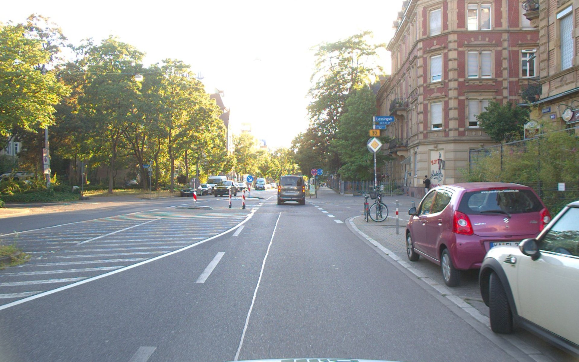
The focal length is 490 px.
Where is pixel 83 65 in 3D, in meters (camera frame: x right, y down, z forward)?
(-20.33, -10.35, 46.92)

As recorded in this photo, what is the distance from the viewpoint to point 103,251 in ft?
33.1

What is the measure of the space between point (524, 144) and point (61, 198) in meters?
35.7

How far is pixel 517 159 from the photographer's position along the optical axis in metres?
15.7

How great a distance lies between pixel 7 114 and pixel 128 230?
19586mm

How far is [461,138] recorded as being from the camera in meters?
36.9

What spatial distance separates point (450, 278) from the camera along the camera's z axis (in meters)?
7.33

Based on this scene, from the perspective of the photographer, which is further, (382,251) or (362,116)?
(362,116)

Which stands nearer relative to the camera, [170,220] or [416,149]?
[170,220]

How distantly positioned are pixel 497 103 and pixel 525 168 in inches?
805

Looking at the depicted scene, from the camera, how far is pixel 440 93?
37.8 metres

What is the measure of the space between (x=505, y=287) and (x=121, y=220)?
15.6m

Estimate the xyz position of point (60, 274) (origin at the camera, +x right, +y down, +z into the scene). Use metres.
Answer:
(-3.65, 1.44, 7.59)

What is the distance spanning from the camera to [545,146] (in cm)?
1378

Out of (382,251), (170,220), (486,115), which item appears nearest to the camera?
(382,251)

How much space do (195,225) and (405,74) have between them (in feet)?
115

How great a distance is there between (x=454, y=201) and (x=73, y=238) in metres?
9.37

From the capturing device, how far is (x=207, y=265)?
28.4 ft

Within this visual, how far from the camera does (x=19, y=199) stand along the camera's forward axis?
1515 inches

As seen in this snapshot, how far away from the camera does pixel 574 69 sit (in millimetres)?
17716

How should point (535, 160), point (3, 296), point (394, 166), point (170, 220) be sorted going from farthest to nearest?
1. point (394, 166)
2. point (170, 220)
3. point (535, 160)
4. point (3, 296)

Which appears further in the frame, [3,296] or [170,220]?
[170,220]

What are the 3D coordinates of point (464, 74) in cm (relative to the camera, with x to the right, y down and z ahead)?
(1296, -752, 3697)
